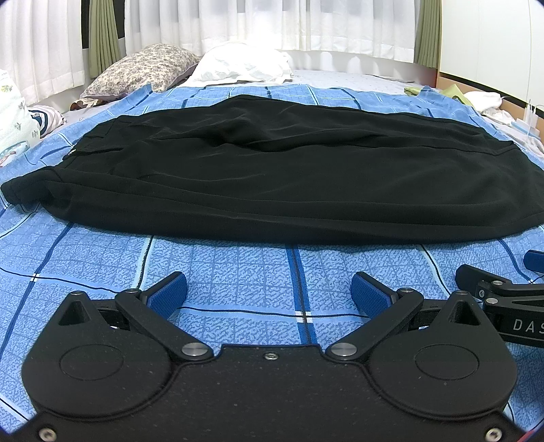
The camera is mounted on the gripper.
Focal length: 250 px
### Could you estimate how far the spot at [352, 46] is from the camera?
1286 mm.

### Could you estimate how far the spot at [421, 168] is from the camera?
259 mm.

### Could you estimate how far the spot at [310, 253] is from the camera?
161 mm.

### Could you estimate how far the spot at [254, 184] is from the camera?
225 mm.

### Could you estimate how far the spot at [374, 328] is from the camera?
67 mm.

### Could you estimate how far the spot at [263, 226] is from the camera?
165 mm.

